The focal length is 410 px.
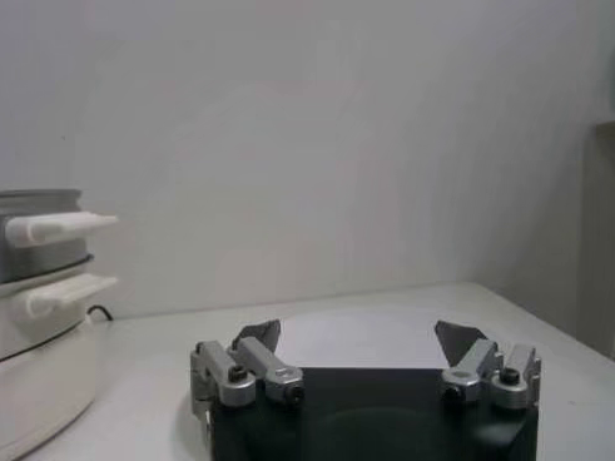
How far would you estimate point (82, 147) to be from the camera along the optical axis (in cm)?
73.1

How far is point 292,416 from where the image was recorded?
137mm

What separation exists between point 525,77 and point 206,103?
1.915 feet

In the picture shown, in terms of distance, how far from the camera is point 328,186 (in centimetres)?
74.5

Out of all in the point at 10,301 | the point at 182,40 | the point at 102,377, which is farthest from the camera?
the point at 182,40

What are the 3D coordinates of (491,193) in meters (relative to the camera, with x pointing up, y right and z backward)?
(0.070, 0.351, -0.755)

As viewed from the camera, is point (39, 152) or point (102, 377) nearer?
point (102, 377)

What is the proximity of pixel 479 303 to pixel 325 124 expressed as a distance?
0.40 m

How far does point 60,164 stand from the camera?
28.91 inches

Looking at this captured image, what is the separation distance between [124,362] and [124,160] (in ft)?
1.15

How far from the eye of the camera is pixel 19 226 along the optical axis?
35.2cm

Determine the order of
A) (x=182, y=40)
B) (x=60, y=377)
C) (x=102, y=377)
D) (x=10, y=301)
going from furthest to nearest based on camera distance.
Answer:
(x=182, y=40) → (x=102, y=377) → (x=60, y=377) → (x=10, y=301)

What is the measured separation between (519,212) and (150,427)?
70.1 centimetres

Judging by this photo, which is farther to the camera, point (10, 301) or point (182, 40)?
point (182, 40)

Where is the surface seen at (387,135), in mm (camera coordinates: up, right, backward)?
(172, 147, -736)

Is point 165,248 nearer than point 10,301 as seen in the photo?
No

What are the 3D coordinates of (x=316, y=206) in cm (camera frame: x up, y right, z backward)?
(4.4, 1.8, -74.9)

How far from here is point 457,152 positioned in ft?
2.44

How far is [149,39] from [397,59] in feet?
1.40

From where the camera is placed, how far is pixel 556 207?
0.76 meters

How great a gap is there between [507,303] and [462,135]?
1.039ft

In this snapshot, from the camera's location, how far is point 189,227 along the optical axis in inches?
29.44

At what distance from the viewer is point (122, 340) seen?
65.1 centimetres
